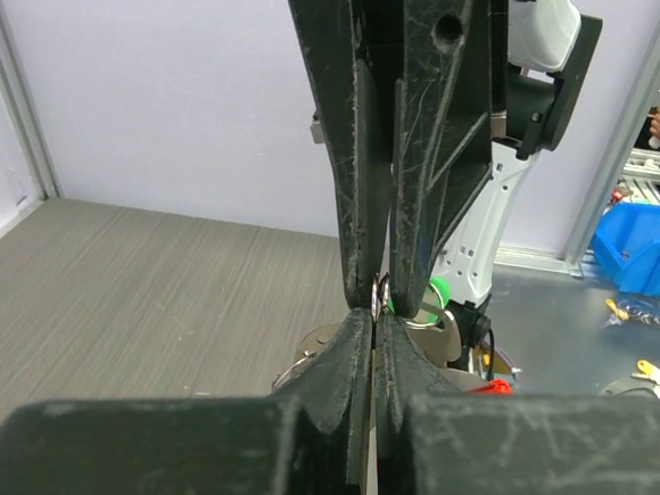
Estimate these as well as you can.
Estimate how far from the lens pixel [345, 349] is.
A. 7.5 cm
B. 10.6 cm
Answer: B.
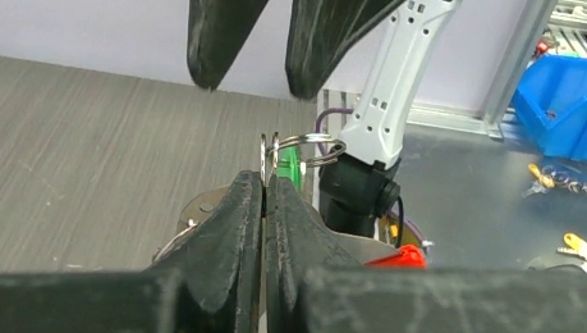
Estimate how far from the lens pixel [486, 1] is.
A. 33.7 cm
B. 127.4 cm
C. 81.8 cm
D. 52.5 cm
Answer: C.
